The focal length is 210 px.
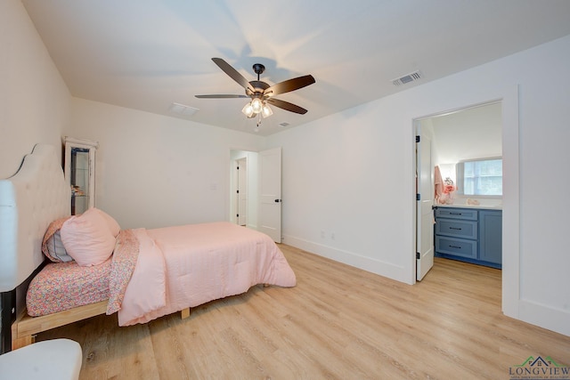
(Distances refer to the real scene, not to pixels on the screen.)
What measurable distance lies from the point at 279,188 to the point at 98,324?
326 cm

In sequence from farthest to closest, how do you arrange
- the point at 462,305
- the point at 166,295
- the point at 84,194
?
the point at 84,194
the point at 462,305
the point at 166,295

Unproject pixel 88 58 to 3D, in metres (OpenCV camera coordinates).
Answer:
(-1.93, -1.30, 2.04)

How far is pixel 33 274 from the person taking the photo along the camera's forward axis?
162 centimetres

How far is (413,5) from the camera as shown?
1.45 m

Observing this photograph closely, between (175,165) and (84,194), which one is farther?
(175,165)

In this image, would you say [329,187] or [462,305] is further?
[329,187]

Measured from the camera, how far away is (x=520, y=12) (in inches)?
58.4

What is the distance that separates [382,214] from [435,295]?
1.07 meters

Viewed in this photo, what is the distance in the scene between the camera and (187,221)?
3.82m

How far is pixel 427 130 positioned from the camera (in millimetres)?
2947

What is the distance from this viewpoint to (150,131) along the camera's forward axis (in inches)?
136

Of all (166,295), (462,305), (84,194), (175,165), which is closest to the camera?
(166,295)

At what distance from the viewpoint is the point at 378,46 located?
185 centimetres

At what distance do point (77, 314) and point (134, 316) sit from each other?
35cm

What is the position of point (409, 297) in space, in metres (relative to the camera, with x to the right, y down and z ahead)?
(1.38, 1.19, 2.30)

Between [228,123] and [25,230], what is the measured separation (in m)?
3.12

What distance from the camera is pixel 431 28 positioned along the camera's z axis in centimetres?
165

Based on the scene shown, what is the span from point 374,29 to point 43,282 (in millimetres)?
2995

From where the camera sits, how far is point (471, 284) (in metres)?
2.63

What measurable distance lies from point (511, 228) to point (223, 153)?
4214 mm

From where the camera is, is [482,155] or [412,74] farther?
[482,155]

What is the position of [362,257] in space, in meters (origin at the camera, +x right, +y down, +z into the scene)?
(1.16, 1.01, 3.09)
